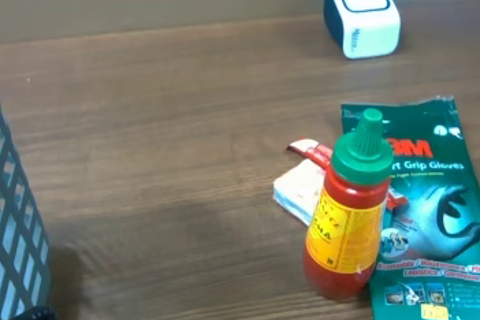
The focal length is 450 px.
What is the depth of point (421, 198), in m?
0.448
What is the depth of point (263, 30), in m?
0.713
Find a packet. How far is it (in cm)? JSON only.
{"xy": [445, 278], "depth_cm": 38.0}
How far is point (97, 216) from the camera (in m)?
0.443
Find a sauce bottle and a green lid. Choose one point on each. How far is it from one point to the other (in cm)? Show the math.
Sauce bottle: pixel (341, 246), depth: about 33.2 cm
Green lid: pixel (363, 157), depth: about 28.7 cm
Offset in the image plane: about 6.5 cm
Depth offset = 33.2 - 28.7 = 4.5 cm
Total distance = sqrt(offset in the image plane^2 + depth offset^2) = sqrt(6.5^2 + 4.5^2) = 7.9 cm
